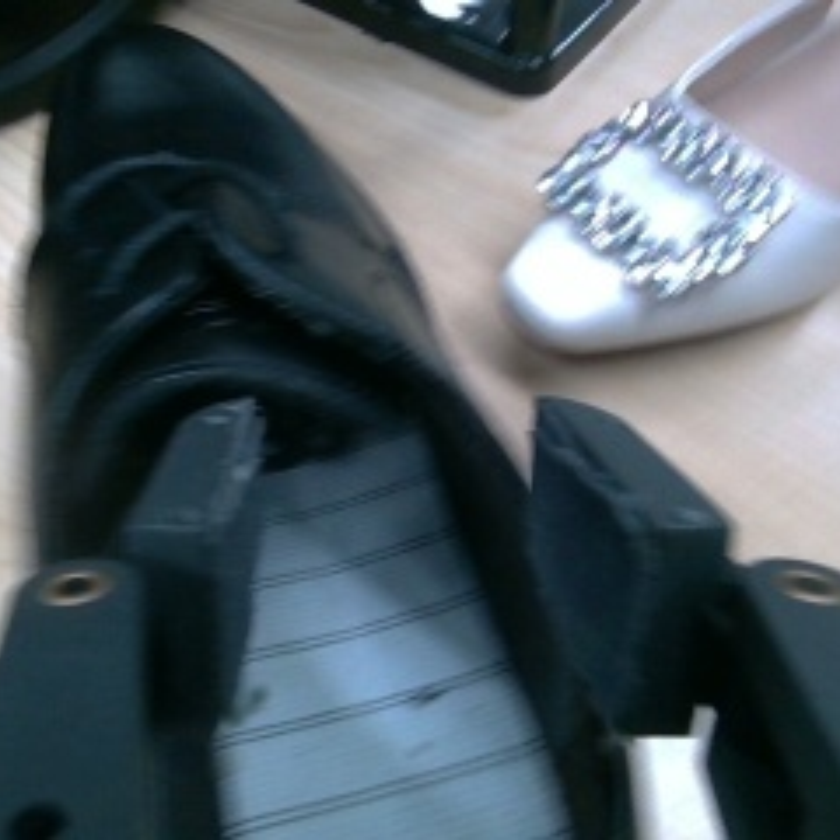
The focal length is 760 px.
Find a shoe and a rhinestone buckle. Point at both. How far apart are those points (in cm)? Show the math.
Shoe: at (726, 201), depth ≈ 18.7 cm
Rhinestone buckle: at (666, 267), depth ≈ 18.7 cm
Difference across the image ≈ 2.2 cm
Depth difference = 18.7 - 18.7 = 0.0 cm
Distance = √(difference across the image² + depth difference²) = √(2.2² + 0.0²) = 2.2 cm
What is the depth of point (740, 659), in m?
0.066
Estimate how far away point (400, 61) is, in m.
0.289
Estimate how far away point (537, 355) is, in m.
0.222
